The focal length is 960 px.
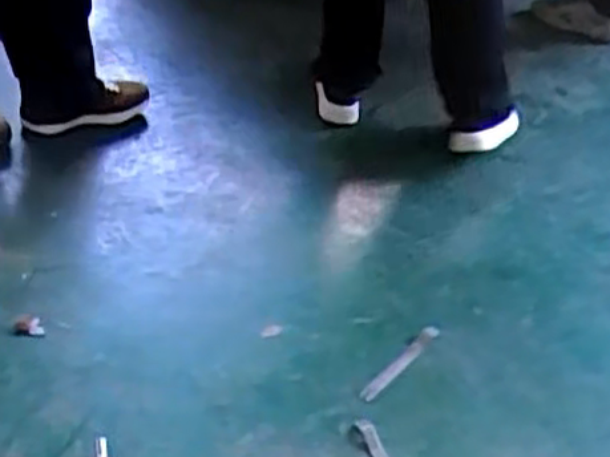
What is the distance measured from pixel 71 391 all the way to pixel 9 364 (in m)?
0.125

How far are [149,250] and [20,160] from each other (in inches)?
14.51

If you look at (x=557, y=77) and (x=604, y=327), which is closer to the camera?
(x=604, y=327)

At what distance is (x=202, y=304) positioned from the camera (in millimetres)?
1798

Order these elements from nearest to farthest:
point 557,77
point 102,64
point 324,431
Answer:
point 324,431
point 102,64
point 557,77

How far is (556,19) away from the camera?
259.6 centimetres

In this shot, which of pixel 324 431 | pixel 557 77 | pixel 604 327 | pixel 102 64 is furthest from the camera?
pixel 557 77

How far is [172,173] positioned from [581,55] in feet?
3.758

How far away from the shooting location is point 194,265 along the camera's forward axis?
1.843 m

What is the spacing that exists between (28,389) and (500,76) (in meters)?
1.238

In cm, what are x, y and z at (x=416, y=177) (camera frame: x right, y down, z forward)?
(25.1, -11.5, 215.2)

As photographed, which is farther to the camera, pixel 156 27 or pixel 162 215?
pixel 156 27

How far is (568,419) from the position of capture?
5.539ft

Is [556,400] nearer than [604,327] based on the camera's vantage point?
Yes

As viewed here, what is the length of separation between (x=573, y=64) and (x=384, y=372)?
3.626 feet

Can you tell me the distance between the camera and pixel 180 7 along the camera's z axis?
2312 millimetres

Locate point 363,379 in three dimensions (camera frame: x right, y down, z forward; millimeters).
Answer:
(108, 277, 1762)

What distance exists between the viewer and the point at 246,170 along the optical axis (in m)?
2.049

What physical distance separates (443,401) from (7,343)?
30.85 inches

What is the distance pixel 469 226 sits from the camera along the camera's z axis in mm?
2069

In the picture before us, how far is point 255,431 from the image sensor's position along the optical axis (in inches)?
64.34

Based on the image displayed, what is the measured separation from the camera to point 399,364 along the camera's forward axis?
1.785 m

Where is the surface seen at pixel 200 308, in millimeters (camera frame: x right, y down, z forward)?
(-196, 150, 1792)
